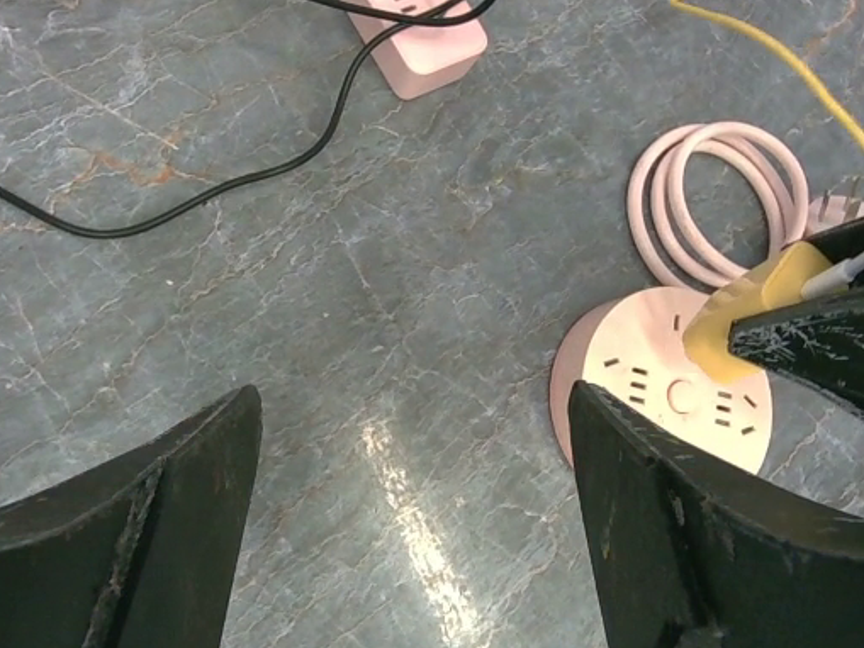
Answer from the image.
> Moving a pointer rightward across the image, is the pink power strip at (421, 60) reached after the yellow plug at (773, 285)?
no
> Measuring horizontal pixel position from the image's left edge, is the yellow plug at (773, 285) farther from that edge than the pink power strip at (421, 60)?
yes
